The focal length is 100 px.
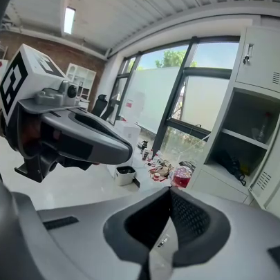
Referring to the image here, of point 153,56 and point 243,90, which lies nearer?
point 243,90

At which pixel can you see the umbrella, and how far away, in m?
[234, 164], 0.395 m

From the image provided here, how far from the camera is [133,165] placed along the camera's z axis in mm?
1633

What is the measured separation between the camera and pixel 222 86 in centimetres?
91.6

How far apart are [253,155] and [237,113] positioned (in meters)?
0.34

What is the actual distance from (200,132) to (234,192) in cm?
91.6

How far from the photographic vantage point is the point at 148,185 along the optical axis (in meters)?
1.06

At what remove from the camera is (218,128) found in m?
0.39

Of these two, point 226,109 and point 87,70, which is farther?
point 87,70

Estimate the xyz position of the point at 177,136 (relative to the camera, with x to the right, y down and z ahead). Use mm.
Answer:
(564, -49, 1491)

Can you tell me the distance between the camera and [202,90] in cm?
113.7

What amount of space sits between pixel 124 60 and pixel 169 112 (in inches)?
112.15

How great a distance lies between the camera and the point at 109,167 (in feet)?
5.54

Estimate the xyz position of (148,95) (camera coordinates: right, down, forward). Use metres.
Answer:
(0.147, -0.866, 1.961)

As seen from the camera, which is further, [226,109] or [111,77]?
[111,77]

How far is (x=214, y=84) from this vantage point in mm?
994

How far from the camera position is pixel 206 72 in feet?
3.29

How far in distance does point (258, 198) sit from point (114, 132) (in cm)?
48.4
